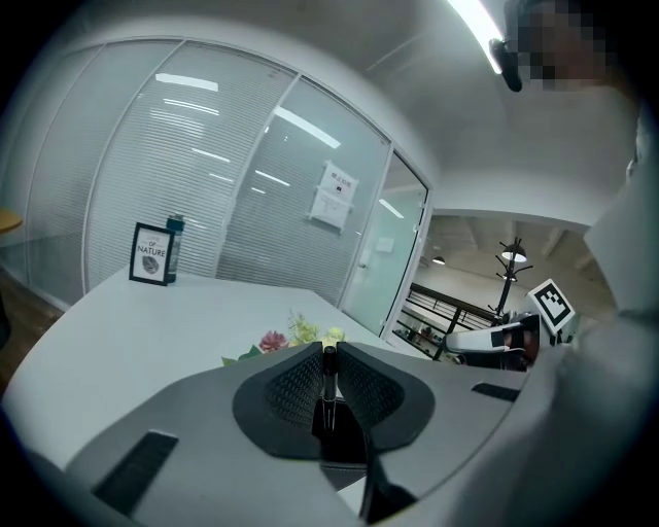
further back: the spot at (x=432, y=191) or the paper notice located at (x=332, y=200)	the spot at (x=432, y=191)
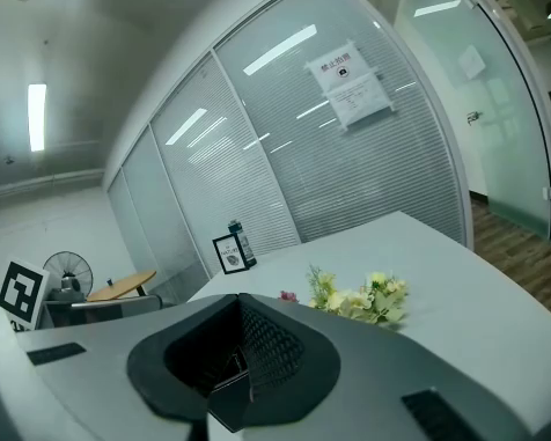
further back: the spot at (x=281, y=117) or the spot at (x=100, y=88)	the spot at (x=100, y=88)
